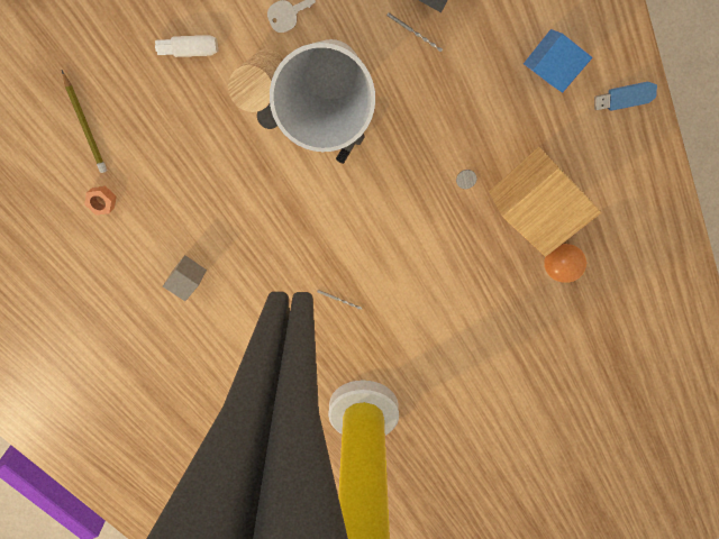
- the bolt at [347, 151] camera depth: 19.4 in.
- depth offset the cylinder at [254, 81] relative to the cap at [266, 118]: -2.8 in.
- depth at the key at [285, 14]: 17.4 in.
